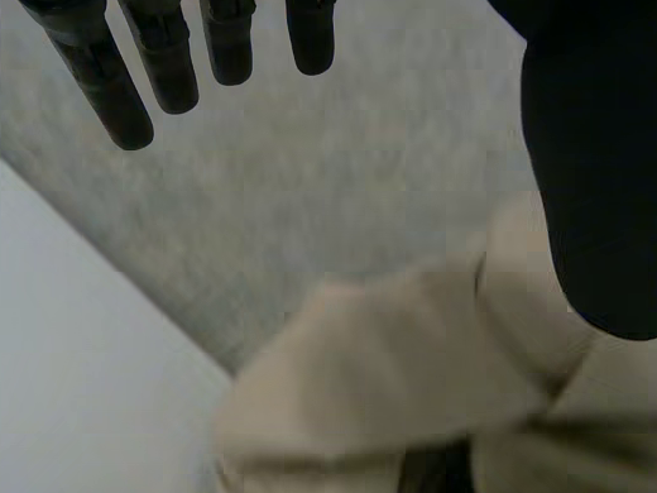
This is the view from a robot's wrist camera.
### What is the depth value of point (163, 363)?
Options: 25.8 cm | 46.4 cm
46.4 cm

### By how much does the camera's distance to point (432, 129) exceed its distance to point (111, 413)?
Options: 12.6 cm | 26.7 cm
12.6 cm

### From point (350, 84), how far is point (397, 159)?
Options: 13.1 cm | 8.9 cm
8.9 cm

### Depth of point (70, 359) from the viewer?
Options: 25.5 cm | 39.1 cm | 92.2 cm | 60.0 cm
39.1 cm

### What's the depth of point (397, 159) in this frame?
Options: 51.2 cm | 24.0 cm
51.2 cm

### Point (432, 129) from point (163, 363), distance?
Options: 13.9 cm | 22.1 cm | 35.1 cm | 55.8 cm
35.1 cm

